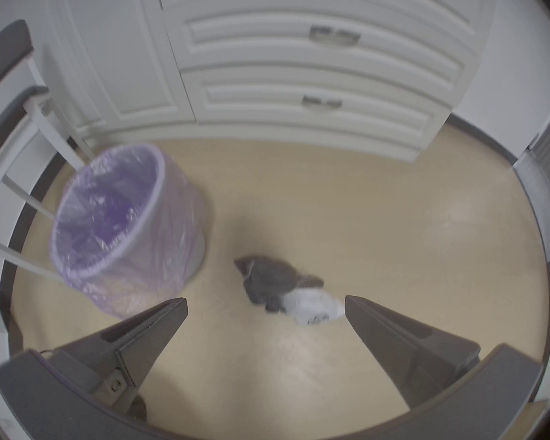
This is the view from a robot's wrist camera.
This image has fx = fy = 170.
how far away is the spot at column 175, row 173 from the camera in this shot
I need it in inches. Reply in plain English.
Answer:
The distance between the lens and the spot at column 175, row 173 is 8.4in.
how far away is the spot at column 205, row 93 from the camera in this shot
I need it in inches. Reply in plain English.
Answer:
The distance between the lens and the spot at column 205, row 93 is 15.9in.
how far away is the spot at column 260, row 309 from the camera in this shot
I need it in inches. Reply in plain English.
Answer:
The distance between the lens and the spot at column 260, row 309 is 13.1in.
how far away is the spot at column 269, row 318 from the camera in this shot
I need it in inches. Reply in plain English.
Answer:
The distance between the lens and the spot at column 269, row 318 is 12.8in.
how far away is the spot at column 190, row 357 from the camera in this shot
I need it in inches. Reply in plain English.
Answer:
The distance between the lens and the spot at column 190, row 357 is 10.9in.
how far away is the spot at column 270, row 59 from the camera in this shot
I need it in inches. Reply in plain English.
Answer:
The distance between the lens and the spot at column 270, row 59 is 12.4in.
